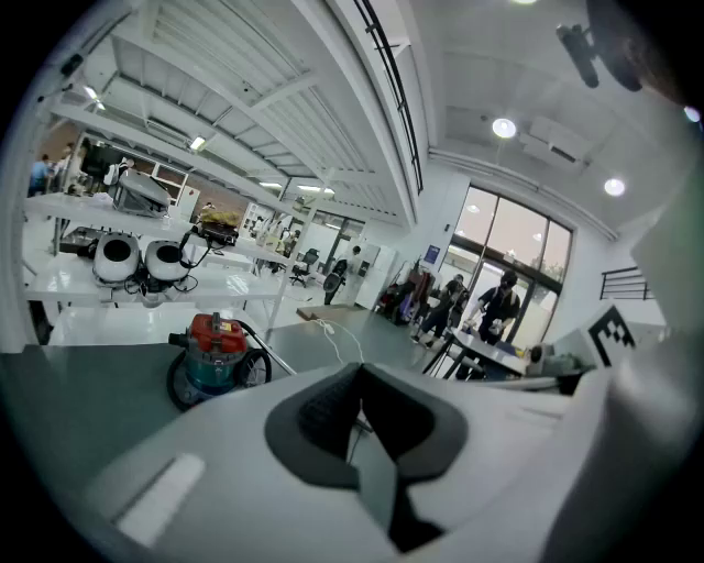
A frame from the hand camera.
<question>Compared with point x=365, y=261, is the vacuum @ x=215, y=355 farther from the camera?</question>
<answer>No</answer>
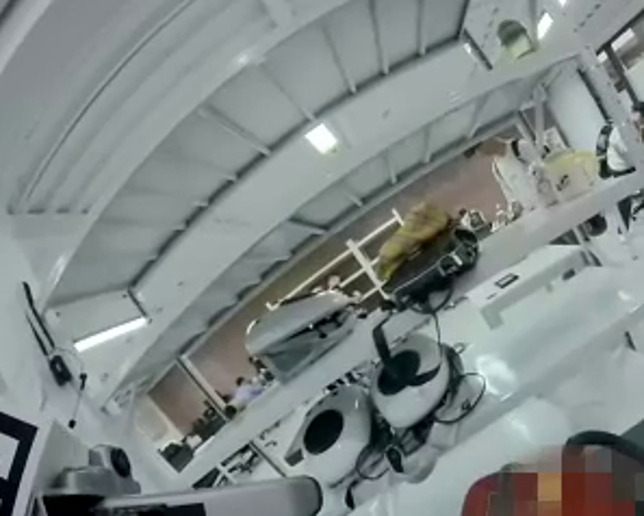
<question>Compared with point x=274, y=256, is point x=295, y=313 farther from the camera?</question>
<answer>No</answer>
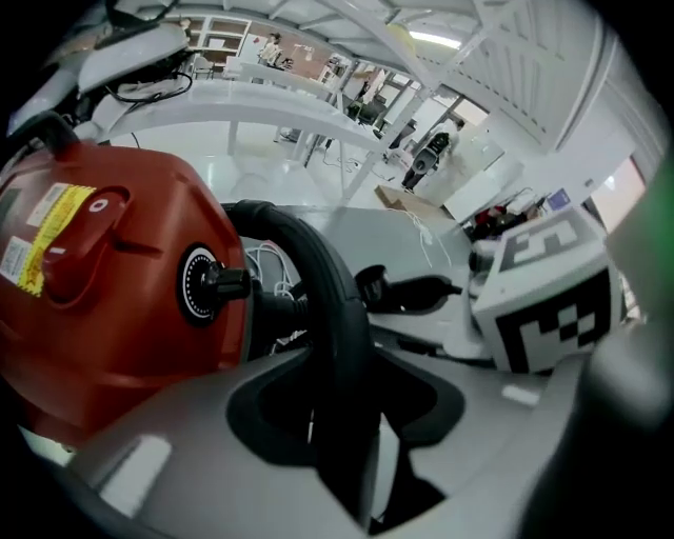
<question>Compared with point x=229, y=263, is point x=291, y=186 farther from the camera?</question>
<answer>Yes</answer>
